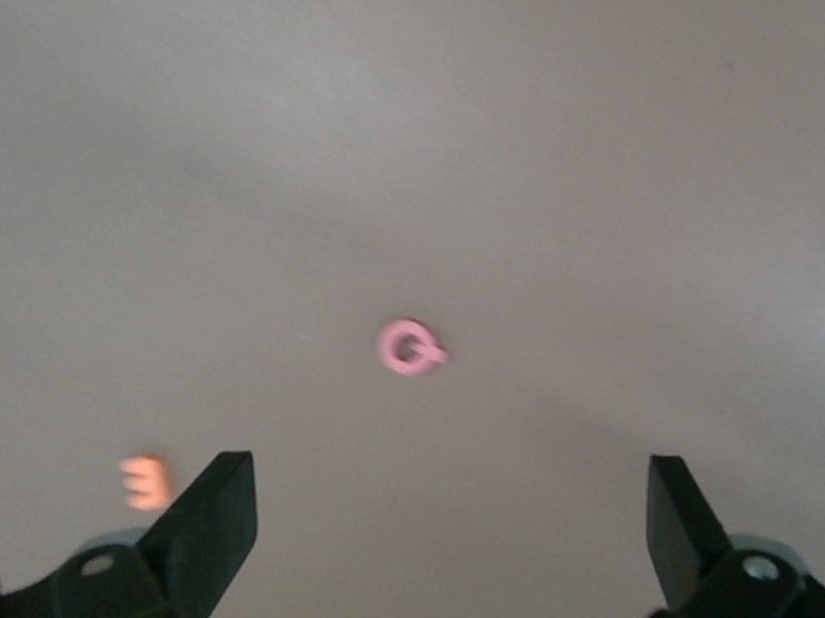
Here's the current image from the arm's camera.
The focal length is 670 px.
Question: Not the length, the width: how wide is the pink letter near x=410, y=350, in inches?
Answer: Around 1.5 inches across.

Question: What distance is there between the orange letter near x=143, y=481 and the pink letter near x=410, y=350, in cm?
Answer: Looks like 19.4 centimeters.

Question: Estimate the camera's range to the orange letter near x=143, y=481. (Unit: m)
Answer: Its depth is about 0.425 meters.

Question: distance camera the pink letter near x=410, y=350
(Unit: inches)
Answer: Roughly 16.3 inches.

